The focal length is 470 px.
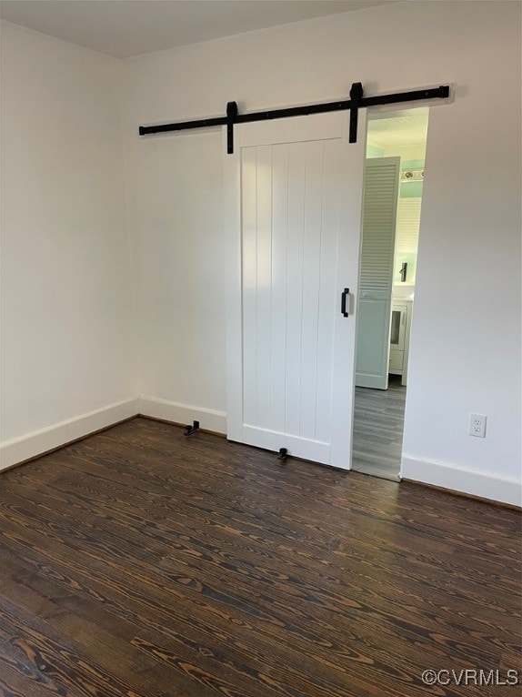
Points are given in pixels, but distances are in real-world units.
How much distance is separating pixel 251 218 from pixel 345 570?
2.06 meters

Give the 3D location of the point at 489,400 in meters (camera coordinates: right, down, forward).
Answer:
(1.23, 0.28, 2.51)

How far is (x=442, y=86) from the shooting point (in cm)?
232

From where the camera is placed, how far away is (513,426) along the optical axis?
8.10 ft

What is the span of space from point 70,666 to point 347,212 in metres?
2.42

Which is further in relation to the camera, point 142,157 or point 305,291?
point 142,157

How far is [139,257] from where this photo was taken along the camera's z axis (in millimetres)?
3607

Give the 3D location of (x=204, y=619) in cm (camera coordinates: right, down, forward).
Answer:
(-22, 104, 180)

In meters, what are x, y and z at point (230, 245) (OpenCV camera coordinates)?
(-0.20, -0.68, 3.08)

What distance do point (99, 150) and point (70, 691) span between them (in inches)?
122

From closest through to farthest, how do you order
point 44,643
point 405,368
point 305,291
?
point 44,643 → point 305,291 → point 405,368

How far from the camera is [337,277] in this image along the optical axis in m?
2.74

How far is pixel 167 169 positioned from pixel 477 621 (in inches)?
124

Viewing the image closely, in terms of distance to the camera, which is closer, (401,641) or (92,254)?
(401,641)

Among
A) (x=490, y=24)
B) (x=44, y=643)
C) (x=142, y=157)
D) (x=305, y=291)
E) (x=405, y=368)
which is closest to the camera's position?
(x=44, y=643)

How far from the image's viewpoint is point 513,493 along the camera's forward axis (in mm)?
2526

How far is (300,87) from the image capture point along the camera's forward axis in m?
2.68

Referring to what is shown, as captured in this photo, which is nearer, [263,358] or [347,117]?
[347,117]

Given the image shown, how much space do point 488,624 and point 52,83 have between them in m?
3.63

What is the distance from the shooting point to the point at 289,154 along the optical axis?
9.03 ft

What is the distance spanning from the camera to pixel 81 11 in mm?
2474

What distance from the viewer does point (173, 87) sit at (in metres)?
3.14

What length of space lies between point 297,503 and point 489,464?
1.08 metres
